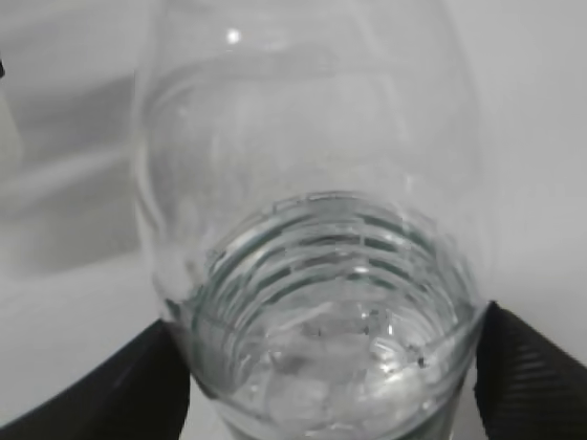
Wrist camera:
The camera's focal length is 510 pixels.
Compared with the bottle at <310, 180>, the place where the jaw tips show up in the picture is lower.
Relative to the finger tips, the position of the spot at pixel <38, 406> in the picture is lower.
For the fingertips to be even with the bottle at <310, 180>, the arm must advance 14.5 centimeters.
